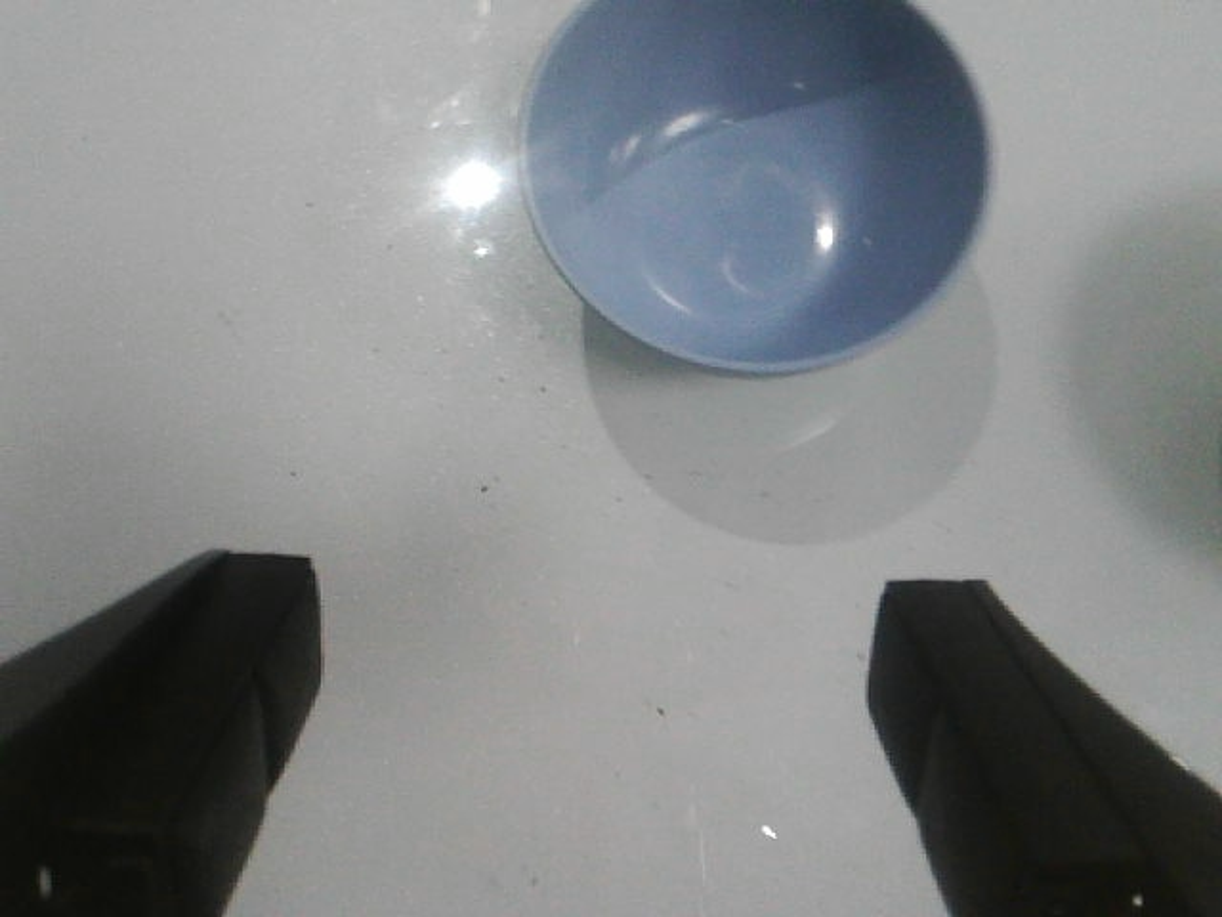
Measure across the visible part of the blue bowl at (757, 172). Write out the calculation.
Real size ≈ 13.0 cm
Edge pixels: (526, 186), (984, 186)
Size in pixels = 984 - 526 = 458 px
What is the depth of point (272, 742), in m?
0.09
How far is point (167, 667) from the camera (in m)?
0.09
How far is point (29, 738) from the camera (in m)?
0.07
